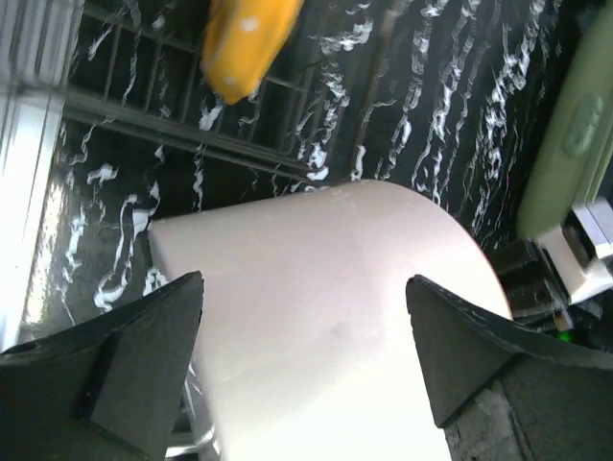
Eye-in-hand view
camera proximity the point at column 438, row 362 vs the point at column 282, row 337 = point at column 438, row 362
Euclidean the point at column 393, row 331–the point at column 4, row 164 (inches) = 12
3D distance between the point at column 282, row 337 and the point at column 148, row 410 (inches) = 3
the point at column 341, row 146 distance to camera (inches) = 16
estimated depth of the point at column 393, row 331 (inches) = 7
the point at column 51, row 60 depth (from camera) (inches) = 11
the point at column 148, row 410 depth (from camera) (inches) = 4
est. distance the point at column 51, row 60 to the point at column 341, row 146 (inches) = 11
